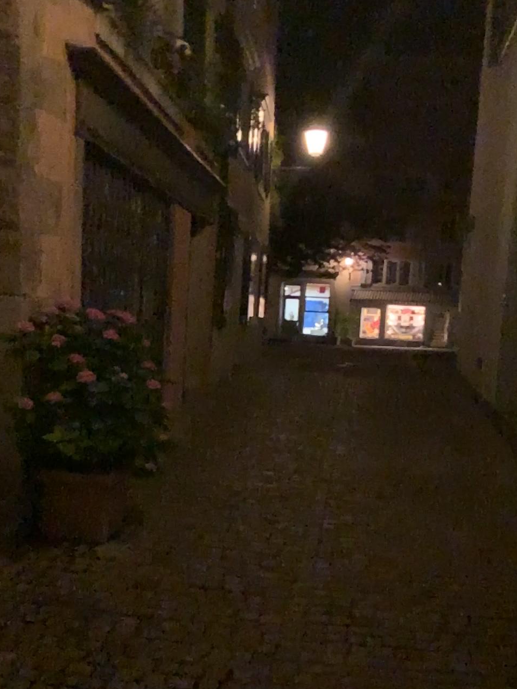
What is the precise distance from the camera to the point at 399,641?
3.59 meters

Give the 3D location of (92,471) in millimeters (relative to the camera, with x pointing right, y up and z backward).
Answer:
(-924, -707, -4704)

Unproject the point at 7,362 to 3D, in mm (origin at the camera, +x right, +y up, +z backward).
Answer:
(-1337, -97, -4525)

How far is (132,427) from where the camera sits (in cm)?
465

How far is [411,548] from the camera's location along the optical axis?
477 cm

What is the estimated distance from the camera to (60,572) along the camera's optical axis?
13.7ft

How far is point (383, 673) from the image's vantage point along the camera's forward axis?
10.8 feet

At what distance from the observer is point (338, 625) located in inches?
148

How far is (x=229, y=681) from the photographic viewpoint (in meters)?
3.19

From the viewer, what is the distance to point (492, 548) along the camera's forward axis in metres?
4.81

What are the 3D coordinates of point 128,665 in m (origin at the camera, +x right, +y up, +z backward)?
(-0.51, -1.25, -3.25)

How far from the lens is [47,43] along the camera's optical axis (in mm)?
4786
